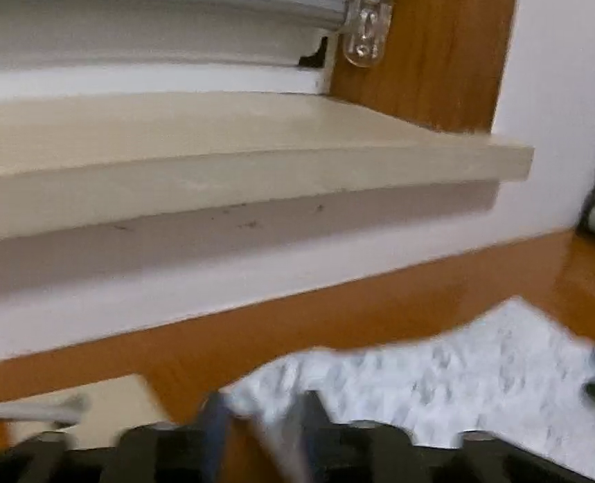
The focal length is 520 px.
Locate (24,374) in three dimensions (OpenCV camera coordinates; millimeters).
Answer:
(-135, 65, 227)

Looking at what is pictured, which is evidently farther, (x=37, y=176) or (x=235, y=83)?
(x=235, y=83)

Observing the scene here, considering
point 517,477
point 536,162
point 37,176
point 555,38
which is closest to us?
point 517,477

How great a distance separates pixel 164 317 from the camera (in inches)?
11.36

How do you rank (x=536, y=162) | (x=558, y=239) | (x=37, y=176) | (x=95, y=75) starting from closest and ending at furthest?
(x=37, y=176) < (x=95, y=75) < (x=536, y=162) < (x=558, y=239)

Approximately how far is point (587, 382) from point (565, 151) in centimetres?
36.2

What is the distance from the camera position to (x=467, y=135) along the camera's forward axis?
0.364 metres

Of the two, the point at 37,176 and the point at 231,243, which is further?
the point at 231,243

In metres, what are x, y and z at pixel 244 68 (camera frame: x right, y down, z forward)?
(-0.037, -0.126, 0.363)

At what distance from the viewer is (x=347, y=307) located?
0.343 m

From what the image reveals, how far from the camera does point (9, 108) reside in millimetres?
248

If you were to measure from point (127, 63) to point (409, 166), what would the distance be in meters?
0.187

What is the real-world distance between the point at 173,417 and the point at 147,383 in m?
0.027

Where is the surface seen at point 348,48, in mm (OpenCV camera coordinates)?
(38, -141, 362)

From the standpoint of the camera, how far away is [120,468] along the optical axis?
80 mm

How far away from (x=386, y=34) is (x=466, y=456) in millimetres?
331

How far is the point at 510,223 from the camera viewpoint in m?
0.508

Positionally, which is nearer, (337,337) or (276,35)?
(337,337)

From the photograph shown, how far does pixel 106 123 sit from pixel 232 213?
0.087 meters

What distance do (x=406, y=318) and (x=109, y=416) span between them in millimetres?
207

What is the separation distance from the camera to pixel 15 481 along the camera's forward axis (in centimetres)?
7.6

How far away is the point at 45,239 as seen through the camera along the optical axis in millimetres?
227

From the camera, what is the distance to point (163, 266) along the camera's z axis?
275 mm
